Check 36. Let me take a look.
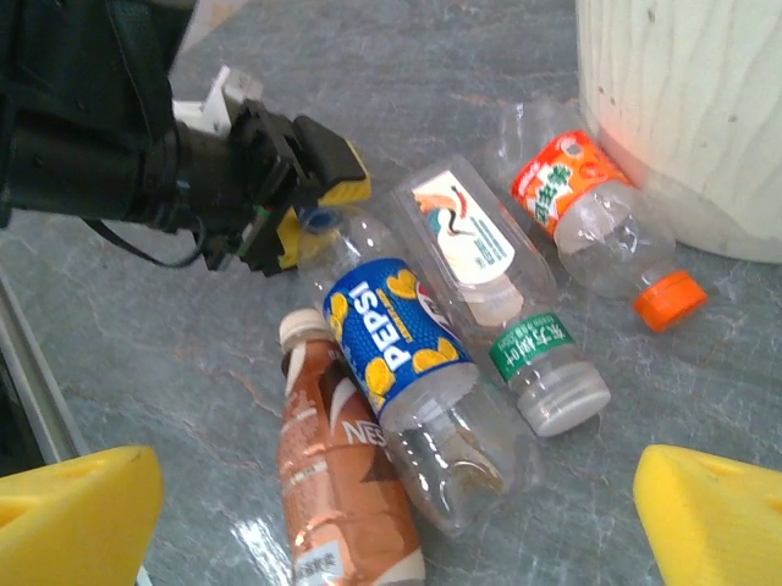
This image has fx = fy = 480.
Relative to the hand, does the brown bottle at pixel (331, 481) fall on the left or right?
Left
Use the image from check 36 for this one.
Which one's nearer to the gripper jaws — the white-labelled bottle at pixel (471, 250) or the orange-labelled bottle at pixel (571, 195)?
The white-labelled bottle
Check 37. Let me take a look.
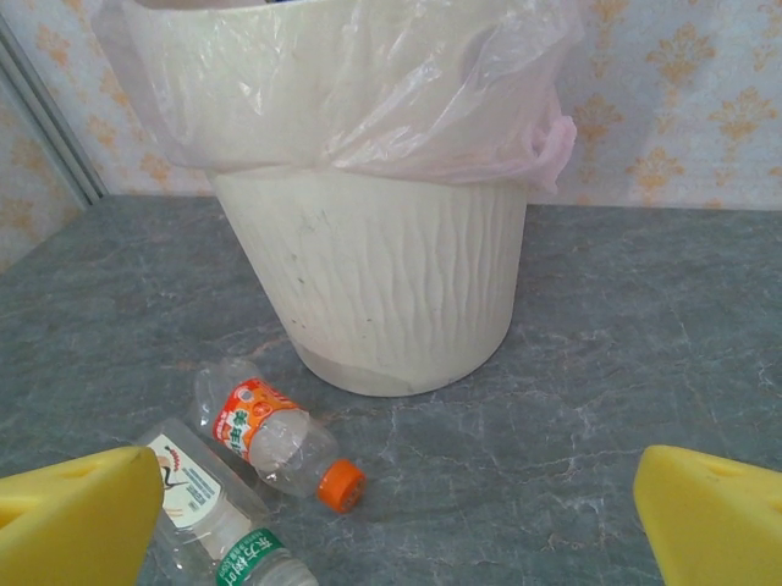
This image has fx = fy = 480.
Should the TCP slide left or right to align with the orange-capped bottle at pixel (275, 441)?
Left
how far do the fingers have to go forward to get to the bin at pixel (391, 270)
19.3 centimetres
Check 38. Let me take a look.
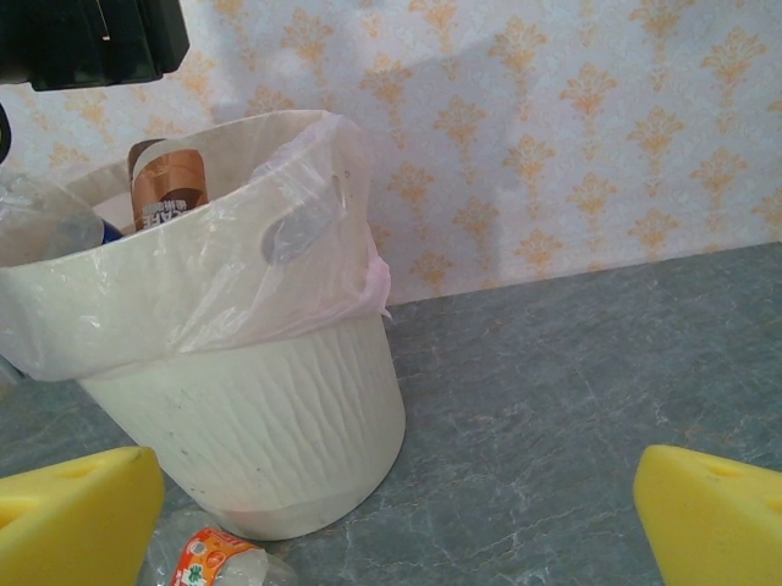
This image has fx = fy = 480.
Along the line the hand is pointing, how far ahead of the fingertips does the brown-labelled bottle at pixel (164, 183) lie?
29.2 centimetres
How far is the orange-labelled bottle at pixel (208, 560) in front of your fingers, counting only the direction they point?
15.4 centimetres
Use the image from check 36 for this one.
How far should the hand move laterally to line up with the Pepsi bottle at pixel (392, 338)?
0.2 centimetres left
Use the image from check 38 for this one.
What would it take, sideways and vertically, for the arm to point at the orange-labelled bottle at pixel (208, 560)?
13.7 centimetres left and 25.5 centimetres down
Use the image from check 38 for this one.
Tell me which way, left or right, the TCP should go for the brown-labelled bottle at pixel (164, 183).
Left
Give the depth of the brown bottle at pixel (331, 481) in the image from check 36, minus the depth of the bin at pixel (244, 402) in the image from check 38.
-9.3 centimetres
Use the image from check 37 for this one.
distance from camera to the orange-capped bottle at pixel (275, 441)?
32.3 centimetres
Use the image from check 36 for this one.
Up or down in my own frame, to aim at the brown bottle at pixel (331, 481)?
Down
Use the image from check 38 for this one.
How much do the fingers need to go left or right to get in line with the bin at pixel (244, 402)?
9.7 centimetres left
